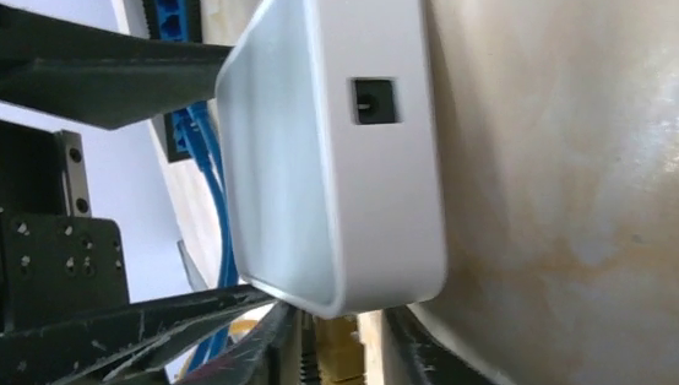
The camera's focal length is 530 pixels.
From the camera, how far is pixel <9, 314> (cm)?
16.1 cm
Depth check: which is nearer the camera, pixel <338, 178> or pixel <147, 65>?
pixel <338, 178>
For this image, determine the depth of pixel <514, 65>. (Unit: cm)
8.9 cm
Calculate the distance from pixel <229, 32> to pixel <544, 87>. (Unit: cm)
17.8 cm
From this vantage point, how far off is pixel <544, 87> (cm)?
8.4 cm
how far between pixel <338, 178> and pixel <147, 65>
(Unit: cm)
10.3 cm
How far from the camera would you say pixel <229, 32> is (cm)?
23.5 cm
